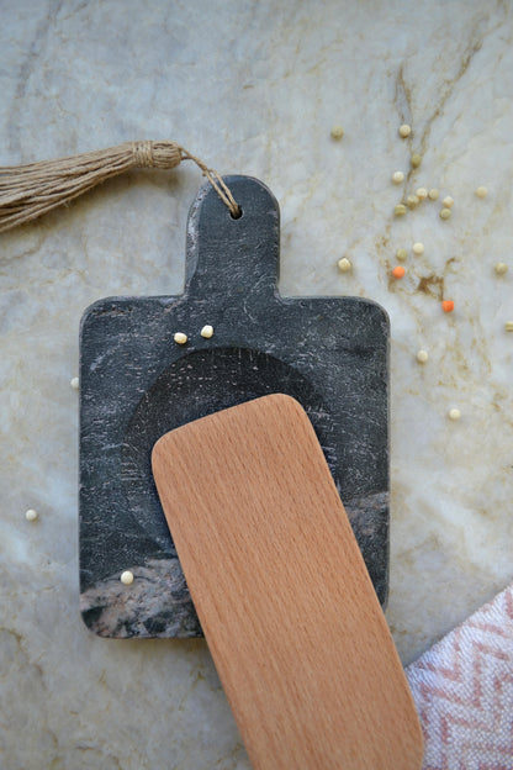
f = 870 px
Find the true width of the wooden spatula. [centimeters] 5.9 centimeters
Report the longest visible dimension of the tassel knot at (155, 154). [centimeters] 1.9 centimeters
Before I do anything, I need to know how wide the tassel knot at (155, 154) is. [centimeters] 1.0 centimeters
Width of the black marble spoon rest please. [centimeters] 13.1 centimeters
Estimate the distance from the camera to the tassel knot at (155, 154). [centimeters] 34.2 centimeters
